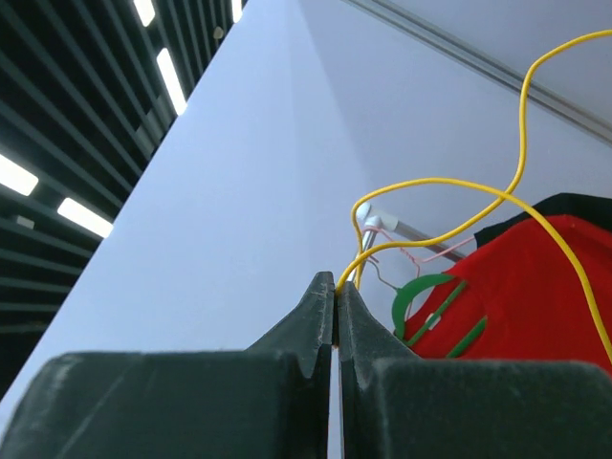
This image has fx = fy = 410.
- the point at column 238, row 105 camera distance: 78 centimetres
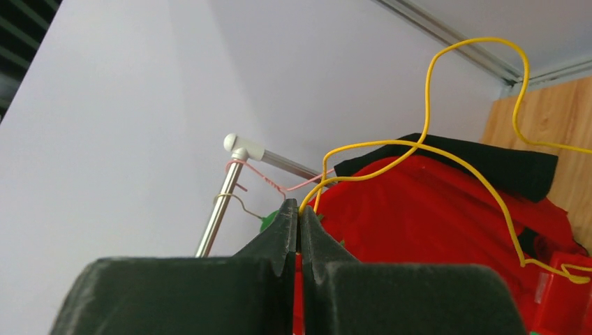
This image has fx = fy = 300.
- the point at column 61, row 80 camera distance: 53 centimetres
